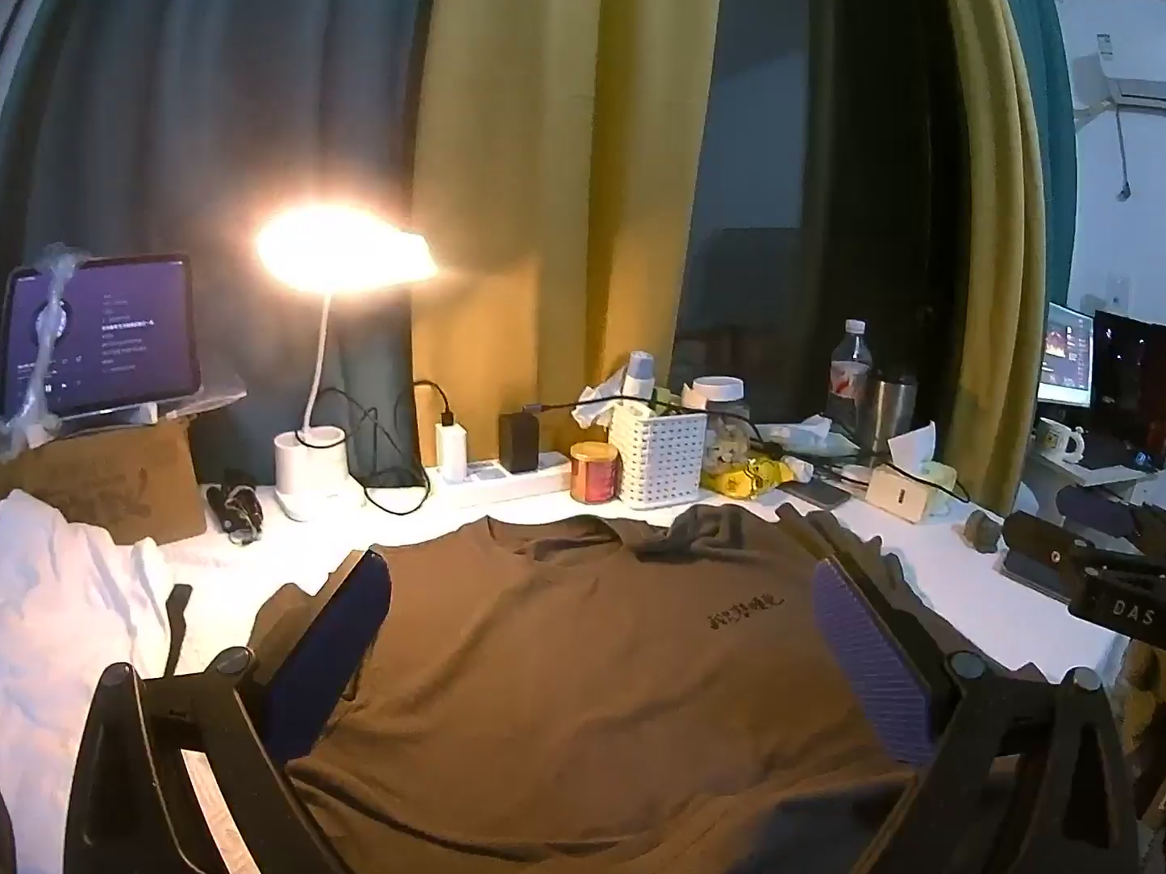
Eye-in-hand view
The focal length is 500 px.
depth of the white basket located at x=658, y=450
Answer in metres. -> 0.568m
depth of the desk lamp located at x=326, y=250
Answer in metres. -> 0.366m
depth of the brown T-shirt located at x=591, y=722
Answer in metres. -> 0.274m
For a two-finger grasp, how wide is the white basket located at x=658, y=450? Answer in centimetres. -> 9.9cm
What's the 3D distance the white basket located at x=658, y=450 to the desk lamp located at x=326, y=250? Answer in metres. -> 0.407m
